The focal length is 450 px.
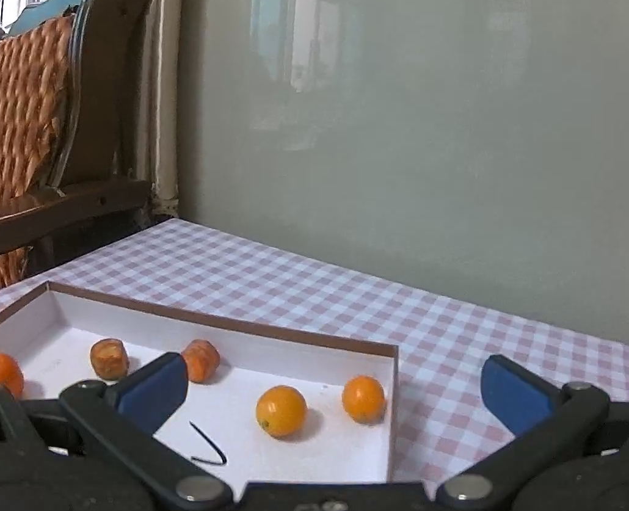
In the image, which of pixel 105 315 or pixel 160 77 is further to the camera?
pixel 160 77

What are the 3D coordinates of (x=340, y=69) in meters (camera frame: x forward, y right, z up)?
(0.546, 0.031, 0.236)

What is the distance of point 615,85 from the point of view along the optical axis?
14.82 inches

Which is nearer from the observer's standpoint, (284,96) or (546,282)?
(546,282)

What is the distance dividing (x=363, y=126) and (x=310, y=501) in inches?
21.16

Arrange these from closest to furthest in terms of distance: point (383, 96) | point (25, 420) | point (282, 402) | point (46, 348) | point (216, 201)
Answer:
point (25, 420) → point (282, 402) → point (46, 348) → point (383, 96) → point (216, 201)

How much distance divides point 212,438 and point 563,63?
1.579ft

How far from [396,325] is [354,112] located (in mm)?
273

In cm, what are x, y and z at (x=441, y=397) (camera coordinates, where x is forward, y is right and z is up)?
(34.6, 10.2, -11.5)

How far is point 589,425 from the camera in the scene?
0.069m

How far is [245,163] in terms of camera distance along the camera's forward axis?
673 mm

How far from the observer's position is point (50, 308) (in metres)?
0.384

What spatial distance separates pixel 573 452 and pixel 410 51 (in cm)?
51.1

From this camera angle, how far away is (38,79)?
2.009 ft

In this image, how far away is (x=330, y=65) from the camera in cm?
55.3

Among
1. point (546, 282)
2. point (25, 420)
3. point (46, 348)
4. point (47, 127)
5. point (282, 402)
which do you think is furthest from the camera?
point (47, 127)

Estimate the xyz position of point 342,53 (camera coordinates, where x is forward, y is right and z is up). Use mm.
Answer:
(539, 34, 256)

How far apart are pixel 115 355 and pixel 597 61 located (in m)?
0.535

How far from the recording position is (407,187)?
54.4 cm

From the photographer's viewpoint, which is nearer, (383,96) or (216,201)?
(383,96)

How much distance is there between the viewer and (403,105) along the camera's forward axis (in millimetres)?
517

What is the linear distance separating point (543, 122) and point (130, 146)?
612 mm

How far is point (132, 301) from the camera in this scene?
36.7 cm
